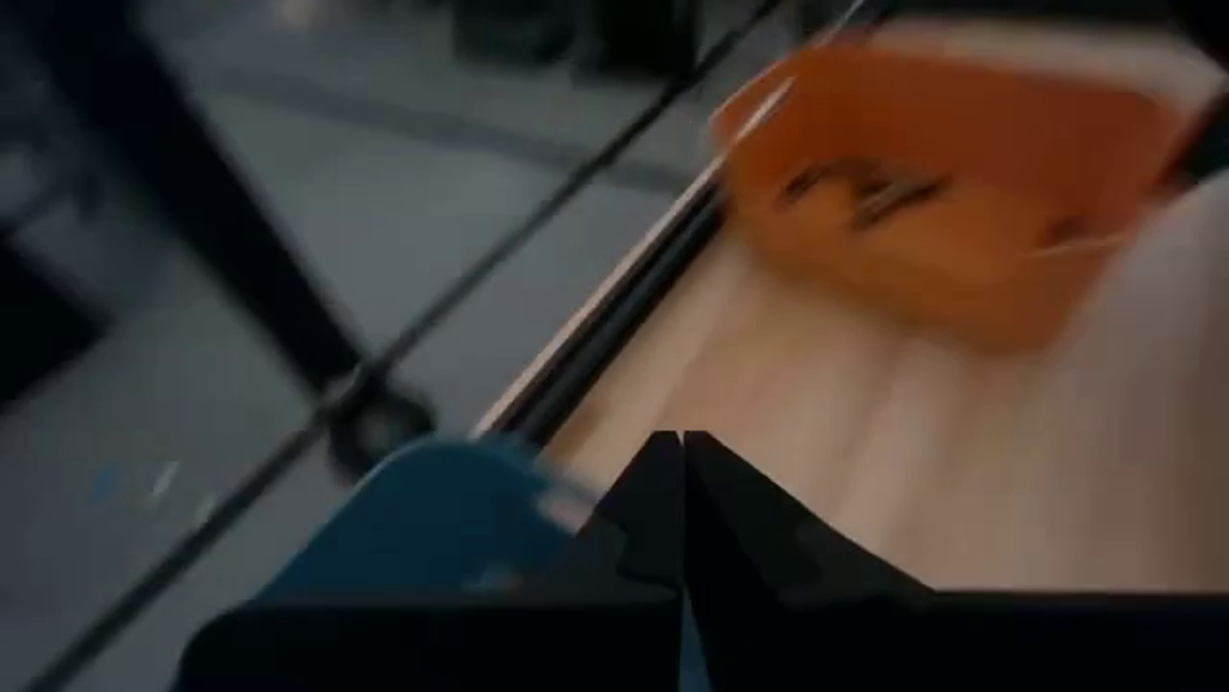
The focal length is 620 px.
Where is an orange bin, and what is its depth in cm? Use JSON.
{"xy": [1039, 152], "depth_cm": 35.0}
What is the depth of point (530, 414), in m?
0.30
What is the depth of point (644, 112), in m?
2.21
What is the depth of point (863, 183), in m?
0.39
